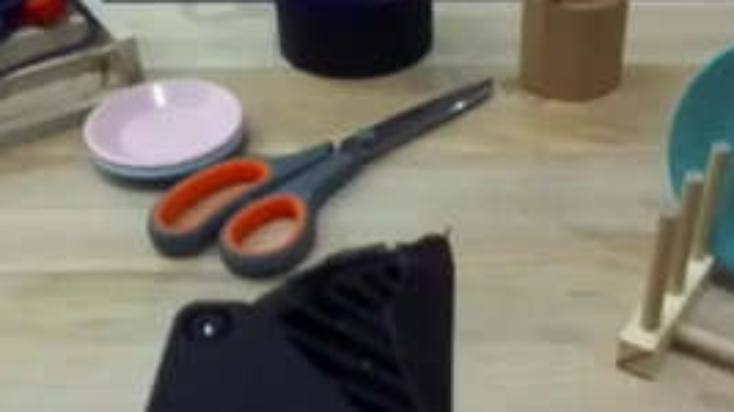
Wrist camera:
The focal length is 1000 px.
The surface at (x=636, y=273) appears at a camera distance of 17 in.
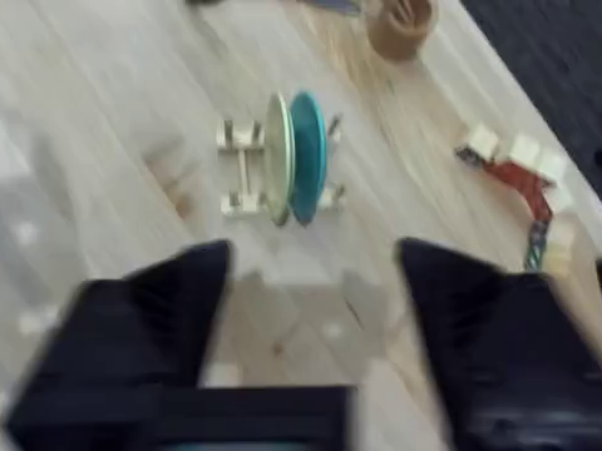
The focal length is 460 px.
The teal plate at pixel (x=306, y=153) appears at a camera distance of 15 in.
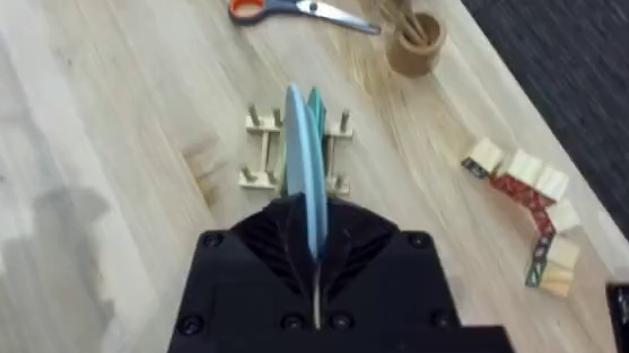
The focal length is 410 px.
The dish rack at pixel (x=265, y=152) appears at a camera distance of 19 in.
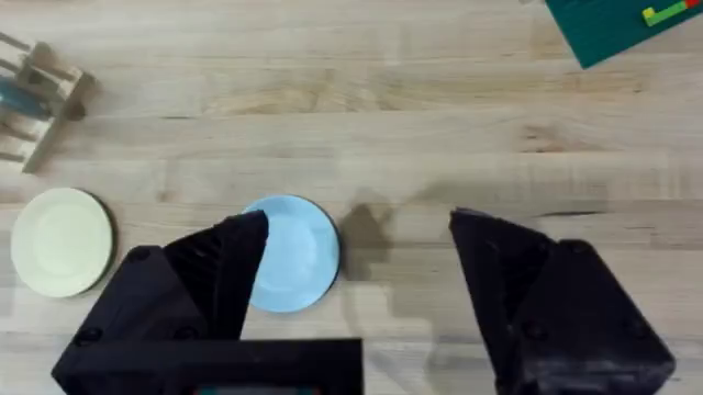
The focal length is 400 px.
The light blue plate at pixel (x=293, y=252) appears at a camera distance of 16 in.
